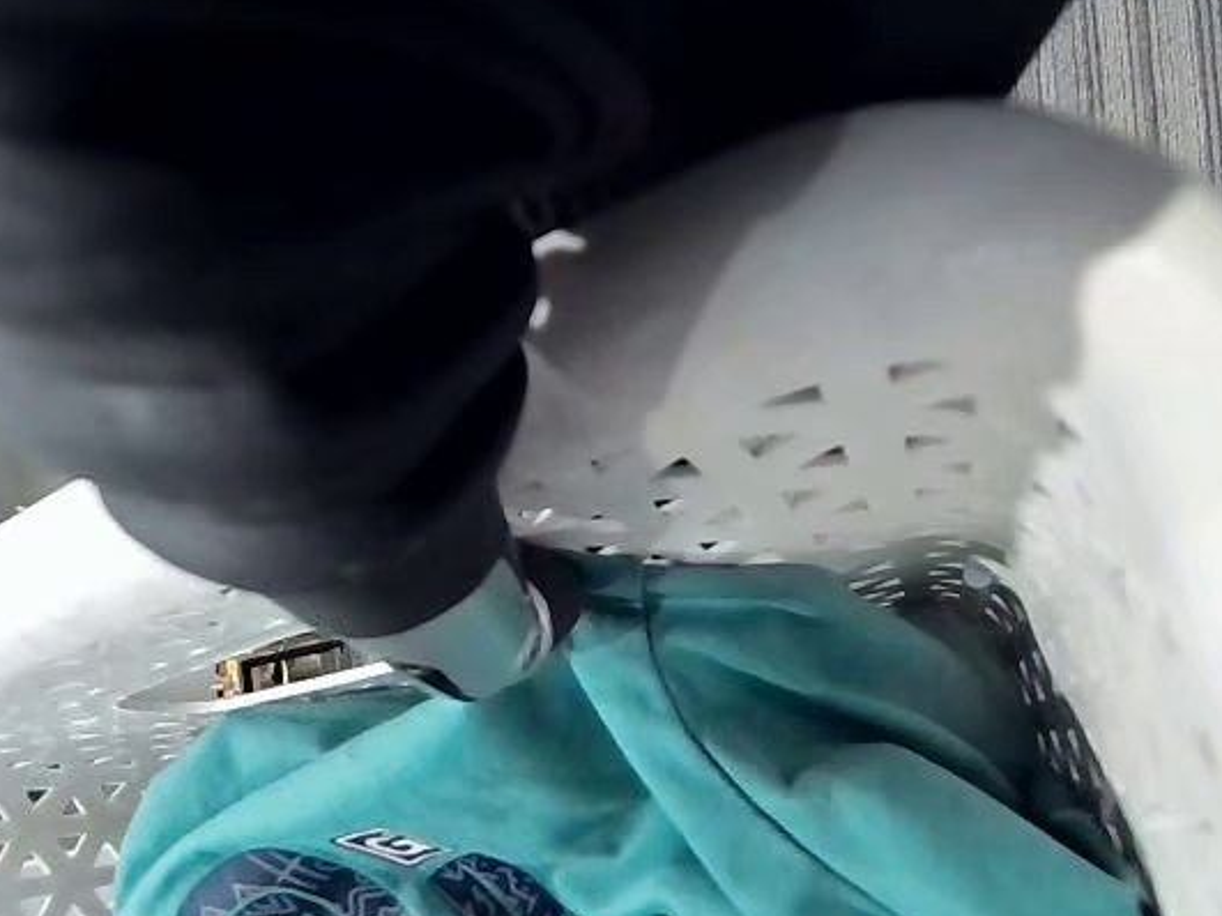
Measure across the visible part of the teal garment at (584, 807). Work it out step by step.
Actual size ~ 22.8 cm
Edges: (141, 807), (1071, 807)
Size in pixels = 1071 - 141 = 930 px
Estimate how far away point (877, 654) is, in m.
0.147
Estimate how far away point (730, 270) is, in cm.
6.4
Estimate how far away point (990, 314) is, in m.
0.069
